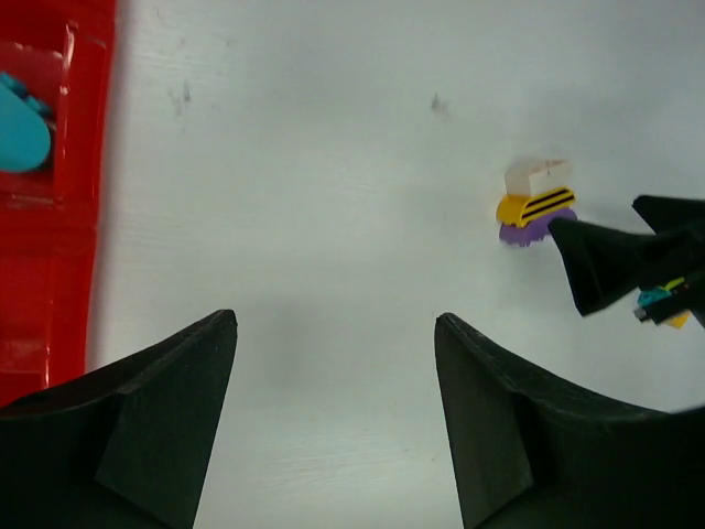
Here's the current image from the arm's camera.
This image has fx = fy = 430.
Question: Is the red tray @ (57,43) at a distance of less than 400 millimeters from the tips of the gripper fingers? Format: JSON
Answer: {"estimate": true}

